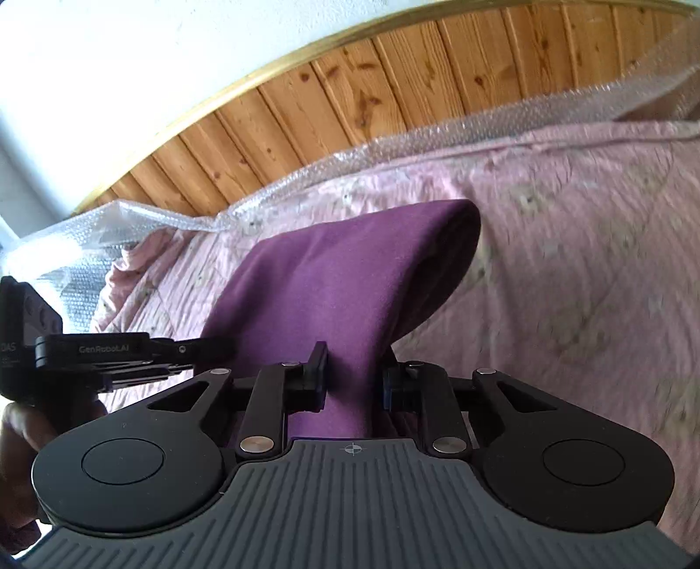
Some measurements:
[request] I wonder if the surface at (x=512, y=60) is further away from the camera than the surface at (x=124, y=273). Return JSON.
[reply] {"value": false}
[request] How big is the depth gap between the surface at (x=316, y=148) and the surface at (x=459, y=118) (m)? Return JSON.
[reply] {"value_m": 0.076}
[request] nearer the camera? the surface at (x=515, y=520) or the surface at (x=245, y=164)
Return JSON.
[reply] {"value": "surface at (x=515, y=520)"}
[request] How far away does the surface at (x=406, y=26) sit from the point where this was shot (m)? Return JSON.
[reply] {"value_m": 0.330}
[request] In the actual world, the surface at (x=515, y=520) is how far from the surface at (x=512, y=60) (m)? Return JSON.
[reply] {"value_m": 0.486}
